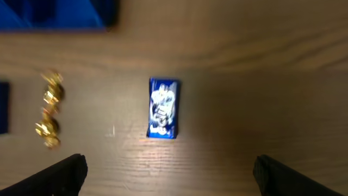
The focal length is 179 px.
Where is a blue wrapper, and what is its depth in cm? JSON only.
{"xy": [162, 107], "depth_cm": 22.3}
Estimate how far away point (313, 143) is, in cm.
23.8
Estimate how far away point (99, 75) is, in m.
0.252
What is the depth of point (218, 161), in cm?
24.2
